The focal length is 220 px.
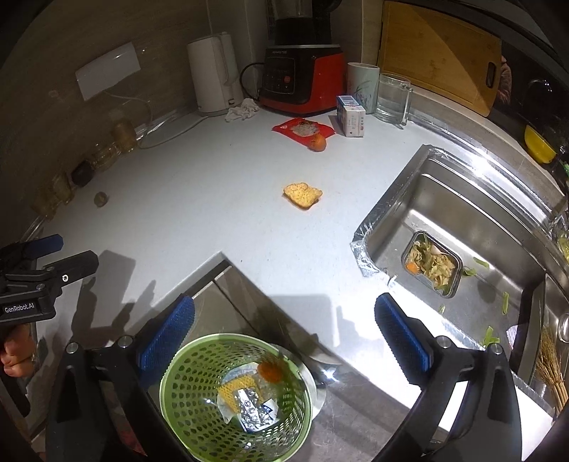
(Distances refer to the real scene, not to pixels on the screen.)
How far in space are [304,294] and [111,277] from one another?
0.916ft

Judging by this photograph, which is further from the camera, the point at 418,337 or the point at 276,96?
the point at 276,96

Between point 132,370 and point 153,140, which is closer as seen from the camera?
point 132,370

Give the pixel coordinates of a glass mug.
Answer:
[393, 98]

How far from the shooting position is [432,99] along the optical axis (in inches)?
15.59

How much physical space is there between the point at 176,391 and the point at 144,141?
0.663m

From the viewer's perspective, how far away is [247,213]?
29.9cm

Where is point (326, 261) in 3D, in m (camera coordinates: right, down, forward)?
(0.048, 0.031, 0.245)

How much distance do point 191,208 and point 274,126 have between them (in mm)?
277

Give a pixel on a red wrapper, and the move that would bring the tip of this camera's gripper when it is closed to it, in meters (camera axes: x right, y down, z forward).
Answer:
(302, 129), offset (0.040, -0.265, 0.308)

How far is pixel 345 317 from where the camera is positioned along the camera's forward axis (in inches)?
8.01

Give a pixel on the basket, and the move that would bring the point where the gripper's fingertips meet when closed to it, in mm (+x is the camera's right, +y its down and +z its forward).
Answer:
(192,384), offset (-197, 285, 228)

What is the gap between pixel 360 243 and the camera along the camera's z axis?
0.255m

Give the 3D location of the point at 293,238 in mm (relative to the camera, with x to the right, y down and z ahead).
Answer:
(12, 5, 268)

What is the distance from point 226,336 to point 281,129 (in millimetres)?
432

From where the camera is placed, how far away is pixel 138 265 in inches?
10.09

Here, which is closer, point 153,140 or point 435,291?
point 435,291

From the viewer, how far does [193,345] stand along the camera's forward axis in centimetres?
32.9

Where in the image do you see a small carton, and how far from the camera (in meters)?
[350, 119], 0.382 meters

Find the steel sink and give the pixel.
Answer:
(480, 213)

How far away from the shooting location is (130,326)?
0.666 ft

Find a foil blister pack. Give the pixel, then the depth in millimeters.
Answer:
[254, 409], 404 millimeters

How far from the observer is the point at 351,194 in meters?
0.309
